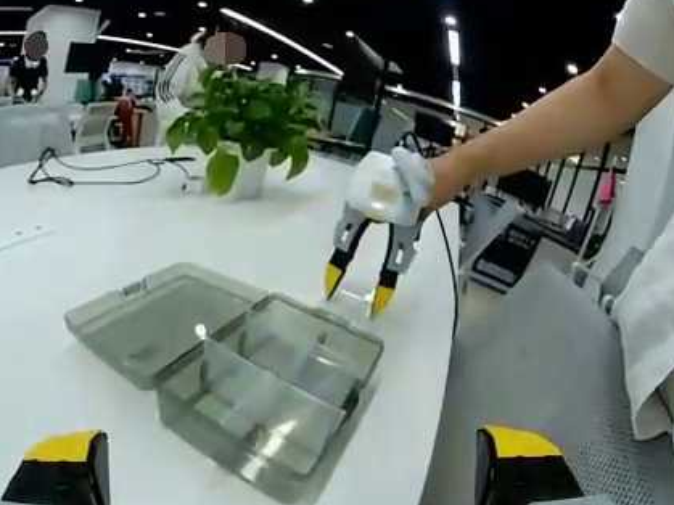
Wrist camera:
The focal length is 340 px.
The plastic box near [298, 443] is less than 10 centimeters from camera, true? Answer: no
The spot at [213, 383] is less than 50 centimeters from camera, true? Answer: yes
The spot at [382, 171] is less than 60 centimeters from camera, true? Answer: yes
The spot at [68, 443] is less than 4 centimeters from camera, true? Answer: no
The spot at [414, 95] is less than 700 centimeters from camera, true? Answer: yes
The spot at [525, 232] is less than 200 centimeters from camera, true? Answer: no
